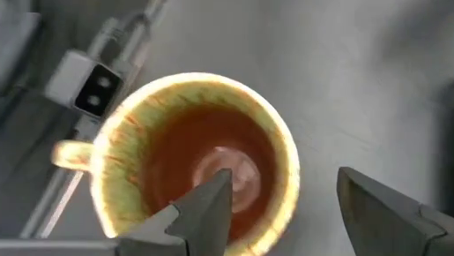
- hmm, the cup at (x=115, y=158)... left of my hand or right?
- left
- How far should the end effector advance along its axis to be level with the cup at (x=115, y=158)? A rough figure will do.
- 4 cm
